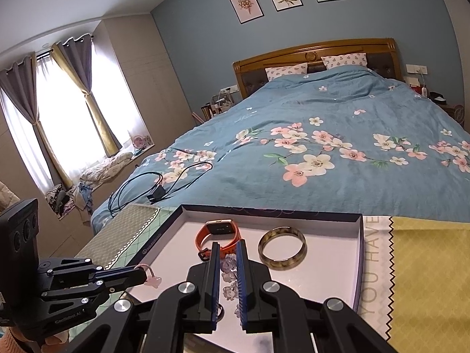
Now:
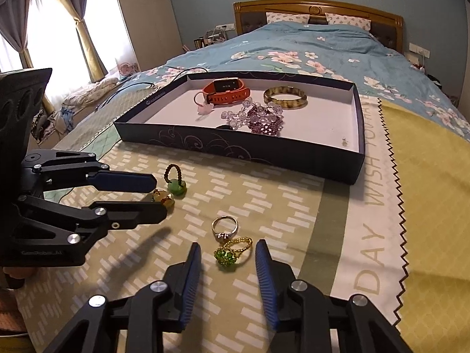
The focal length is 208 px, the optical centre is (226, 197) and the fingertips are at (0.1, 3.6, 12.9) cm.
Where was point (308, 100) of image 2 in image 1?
[307, 246]
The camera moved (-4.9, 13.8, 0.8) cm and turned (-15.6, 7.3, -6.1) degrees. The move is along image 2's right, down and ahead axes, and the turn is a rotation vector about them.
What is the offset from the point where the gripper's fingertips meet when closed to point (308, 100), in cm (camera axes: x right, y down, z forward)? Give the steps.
In image 1: (307, 246)
Lens distortion: too large to triangulate
Estimated depth ≈ 25.9 cm
Right of the camera ≈ 11.8 cm
Down from the camera ≈ -14.0 cm
From the fingertips = (right, down, depth) − fingertips = (11.8, -14.0, 25.9) − (0.1, 3.6, 12.9) = (11.7, -17.6, 13.0) cm
If I closed now, would that point be between the fingertips? no
